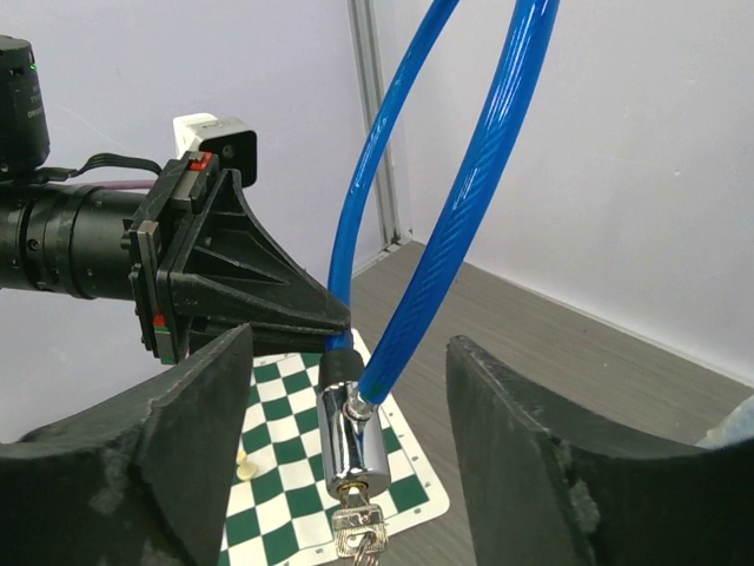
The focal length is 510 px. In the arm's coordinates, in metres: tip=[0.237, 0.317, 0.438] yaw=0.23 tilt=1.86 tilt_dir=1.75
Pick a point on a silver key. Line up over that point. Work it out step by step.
Silver key: at (358, 527)
Spot straight below the gripper: (373, 469)
Gap right in the image ≈ -0.006 m
Gap up in the image ≈ -0.019 m
Image right, in the arm's axes = (cos(yaw), sin(yaw)) = (cos(0.23), sin(0.23)) = (0.974, 0.228)
Image up, in the arm's axes = (-sin(yaw), cos(yaw)) = (-0.228, 0.974)
Move = gap right × image right + gap up × image up = -0.006 × (0.974, 0.228) + (-0.019) × (-0.228, 0.974) = (-0.002, -0.020) m
New position = tip + move = (0.237, 0.317) + (-0.002, -0.020) = (0.235, 0.297) m
Length of the move = √((-0.002)² + (-0.020)²) = 0.02010 m
Lined up to begin with (within 0.02 m)? 0.02010 ≥ 0.02, so no
